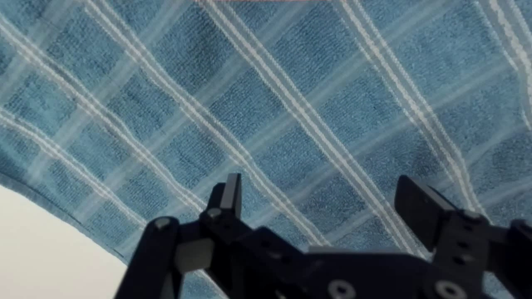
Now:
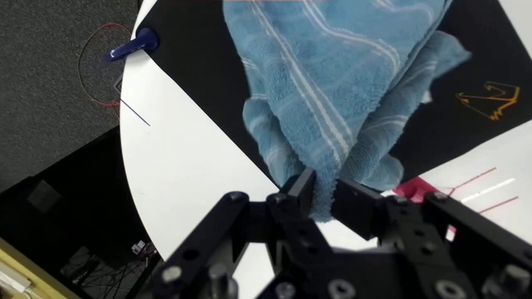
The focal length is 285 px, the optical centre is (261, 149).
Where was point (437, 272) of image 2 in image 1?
on the gripper
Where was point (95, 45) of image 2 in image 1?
out of view
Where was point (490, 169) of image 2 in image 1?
out of view
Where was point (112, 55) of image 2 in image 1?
out of view
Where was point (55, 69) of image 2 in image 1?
out of view
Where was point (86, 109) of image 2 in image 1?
out of view
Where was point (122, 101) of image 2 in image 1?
out of view
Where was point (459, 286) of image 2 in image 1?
on the gripper
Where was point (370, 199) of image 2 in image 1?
on the gripper
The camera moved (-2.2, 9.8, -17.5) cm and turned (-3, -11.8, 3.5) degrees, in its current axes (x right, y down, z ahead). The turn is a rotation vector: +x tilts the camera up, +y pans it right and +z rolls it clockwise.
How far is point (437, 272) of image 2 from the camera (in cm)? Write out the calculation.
In image 1: it moves with the camera, so can't triangulate
Depth ≈ 7.7 cm
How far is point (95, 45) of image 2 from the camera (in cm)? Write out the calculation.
In image 1: out of view, so can't triangulate
Depth ≈ 126.8 cm
